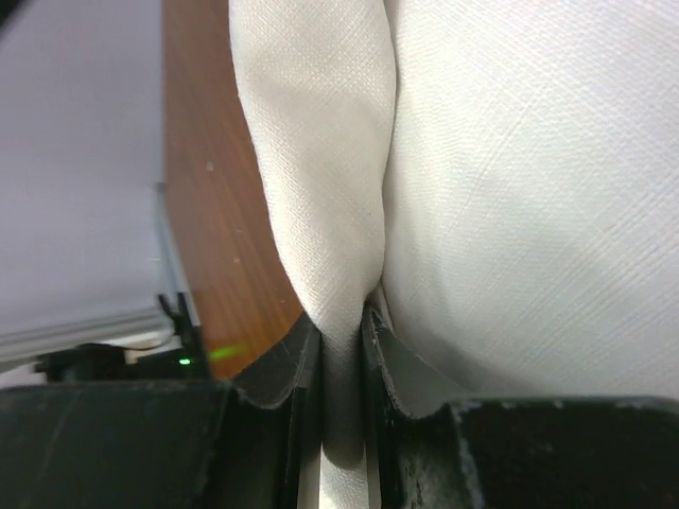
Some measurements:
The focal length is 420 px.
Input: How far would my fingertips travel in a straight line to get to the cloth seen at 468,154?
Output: ~7.1 cm.
